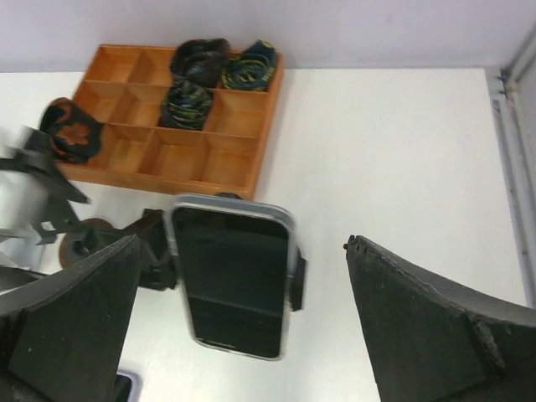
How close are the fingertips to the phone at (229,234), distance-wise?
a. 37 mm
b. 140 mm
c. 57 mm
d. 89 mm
c. 57 mm
